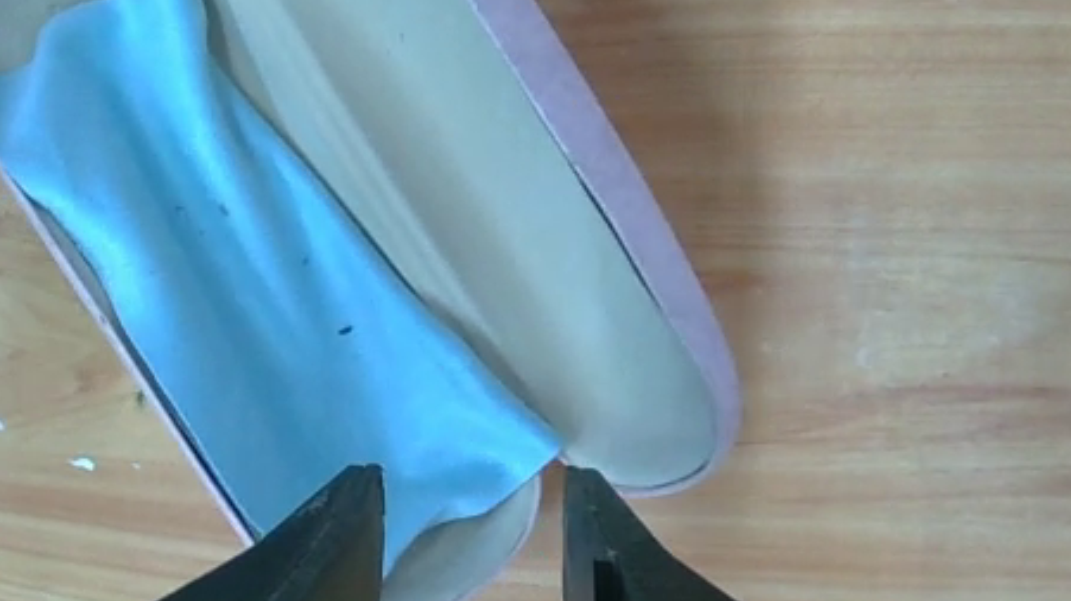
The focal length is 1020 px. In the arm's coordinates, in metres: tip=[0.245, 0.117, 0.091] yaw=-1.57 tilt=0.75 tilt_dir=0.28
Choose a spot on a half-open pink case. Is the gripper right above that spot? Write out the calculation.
Half-open pink case: pixel (537, 293)
Going straight down, the gripper lands at: (555, 413)
Error right in the image ≈ -0.003 m
Error up in the image ≈ 0.025 m
Image right, in the arm's axes = (cos(yaw), sin(yaw)) = (cos(-1.57), sin(-1.57)) = (0.001, -1.000)
Image up, in the arm's axes = (-sin(yaw), cos(yaw)) = (1.000, 0.001)
Move = error right × image right + error up × image up = -0.003 × (0.001, -1.000) + 0.025 × (1.000, 0.001) = (0.025, 0.003) m
Goal = tip + move = (0.245, 0.117) + (0.025, 0.003) = (0.270, 0.120) m
Distance to move = √(0.025² + 0.003²) = 0.025 m
Lined up (within 0.02 m)? 0.025 ≥ 0.02, so no
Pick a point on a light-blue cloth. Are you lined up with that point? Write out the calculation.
Light-blue cloth: pixel (314, 371)
Going straight down, the gripper lands at: (555, 413)
Error right in the image ≈ -0.050 m
Error up in the image ≈ 0.007 m
Image right, in the arm's axes = (cos(yaw), sin(yaw)) = (cos(-1.57), sin(-1.57)) = (0.001, -1.000)
Image up, in the arm's axes = (-sin(yaw), cos(yaw)) = (1.000, 0.001)
Move = error right × image right + error up × image up = -0.050 × (0.001, -1.000) + 0.007 × (1.000, 0.001) = (0.007, 0.050) m
Goal = tip + move = (0.245, 0.117) + (0.007, 0.050) = (0.252, 0.167) m
Distance to move = √(0.007² + 0.050²) = 0.050 m
Lined up (within 0.02 m)? 0.050 ≥ 0.02, so no
